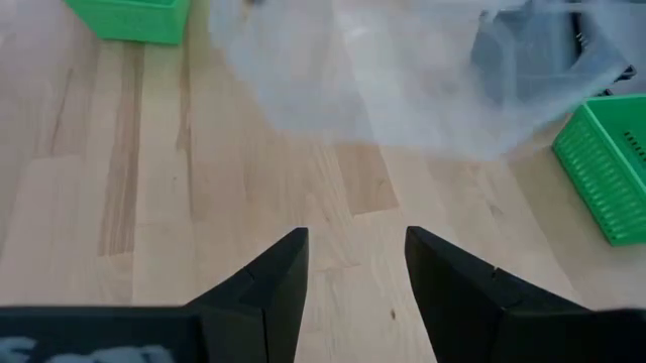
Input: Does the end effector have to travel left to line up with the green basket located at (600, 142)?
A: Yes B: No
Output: B
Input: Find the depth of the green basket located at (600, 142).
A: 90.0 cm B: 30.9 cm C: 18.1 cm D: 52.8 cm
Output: B
